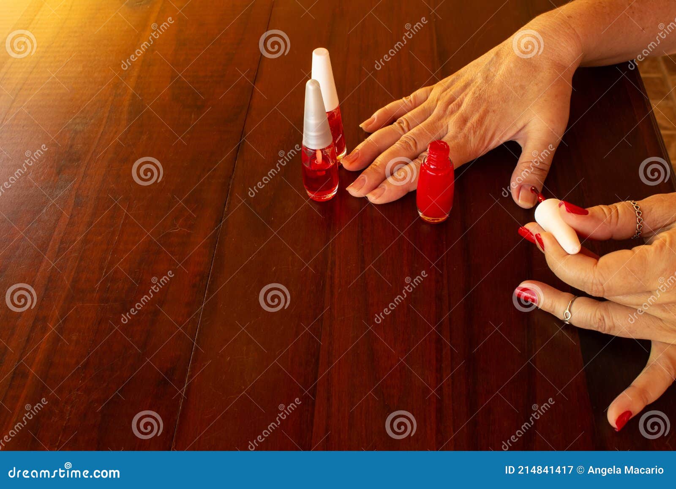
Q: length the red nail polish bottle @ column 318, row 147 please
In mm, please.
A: roughly 72 mm
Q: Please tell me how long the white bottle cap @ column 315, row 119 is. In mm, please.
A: roughly 40 mm
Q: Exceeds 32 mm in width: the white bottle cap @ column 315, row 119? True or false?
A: false
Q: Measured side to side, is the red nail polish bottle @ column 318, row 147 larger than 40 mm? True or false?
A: false
